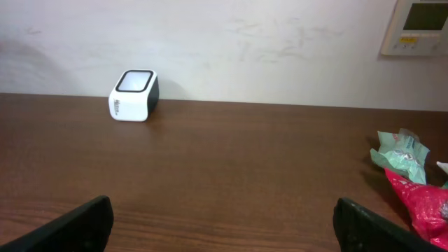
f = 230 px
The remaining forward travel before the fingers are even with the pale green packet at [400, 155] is 23.2 centimeters.
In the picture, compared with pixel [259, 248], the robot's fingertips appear higher.
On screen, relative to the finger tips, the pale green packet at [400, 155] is higher.
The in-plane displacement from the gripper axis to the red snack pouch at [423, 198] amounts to 25.0 centimeters to the right and 12.8 centimeters down.
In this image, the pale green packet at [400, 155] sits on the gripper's right.
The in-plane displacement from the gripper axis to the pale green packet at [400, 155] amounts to 27.9 centimeters to the right and 11.8 centimeters down.
